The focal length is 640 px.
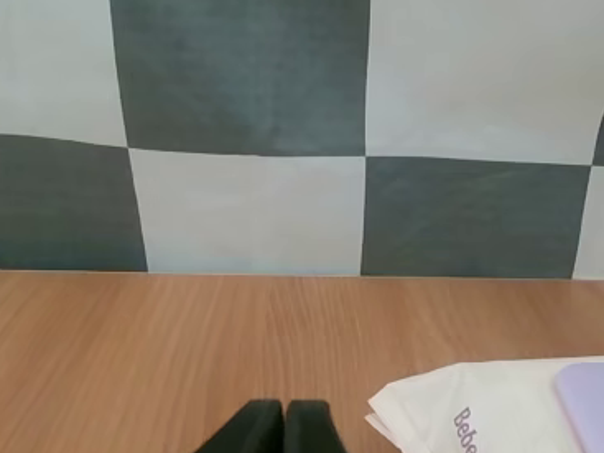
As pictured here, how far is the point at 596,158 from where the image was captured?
1.384 feet

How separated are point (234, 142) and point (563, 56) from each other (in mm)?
214

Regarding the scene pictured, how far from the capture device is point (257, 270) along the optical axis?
0.468 metres

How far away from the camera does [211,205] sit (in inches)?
17.67

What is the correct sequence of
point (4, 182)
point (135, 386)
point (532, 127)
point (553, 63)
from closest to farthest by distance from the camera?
point (135, 386)
point (553, 63)
point (532, 127)
point (4, 182)

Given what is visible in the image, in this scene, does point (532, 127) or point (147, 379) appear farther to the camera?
point (532, 127)

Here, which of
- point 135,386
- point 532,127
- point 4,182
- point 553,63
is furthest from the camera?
point 4,182

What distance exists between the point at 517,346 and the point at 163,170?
25.7cm

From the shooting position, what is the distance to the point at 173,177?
17.37 inches

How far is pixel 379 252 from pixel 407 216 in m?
0.033

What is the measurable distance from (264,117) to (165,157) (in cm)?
7.1

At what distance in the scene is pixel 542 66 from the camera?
1.279ft

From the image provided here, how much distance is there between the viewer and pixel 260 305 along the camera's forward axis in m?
0.427

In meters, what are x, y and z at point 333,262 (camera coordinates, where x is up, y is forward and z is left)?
(-0.026, 0.460, -0.023)

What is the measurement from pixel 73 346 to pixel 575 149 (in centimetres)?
34.4

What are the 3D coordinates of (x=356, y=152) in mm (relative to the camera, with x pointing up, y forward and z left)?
(49, 431, -37)

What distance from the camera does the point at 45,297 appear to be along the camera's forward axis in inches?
17.25

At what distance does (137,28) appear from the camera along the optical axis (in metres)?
0.398

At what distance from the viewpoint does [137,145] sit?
432 millimetres

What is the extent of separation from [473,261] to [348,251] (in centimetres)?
9.1

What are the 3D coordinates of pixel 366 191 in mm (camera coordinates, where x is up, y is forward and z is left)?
(24, 441, -45)

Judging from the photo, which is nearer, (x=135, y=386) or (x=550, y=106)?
(x=135, y=386)

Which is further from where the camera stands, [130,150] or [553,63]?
[130,150]
